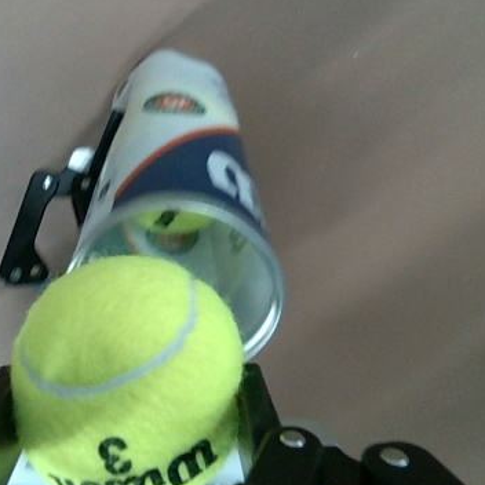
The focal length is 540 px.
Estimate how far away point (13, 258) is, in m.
0.244
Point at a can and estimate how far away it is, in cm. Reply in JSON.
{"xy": [175, 197], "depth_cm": 16.6}
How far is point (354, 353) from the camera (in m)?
0.498
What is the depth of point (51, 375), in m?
0.121
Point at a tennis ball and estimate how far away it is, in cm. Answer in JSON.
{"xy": [128, 349], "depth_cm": 12.0}
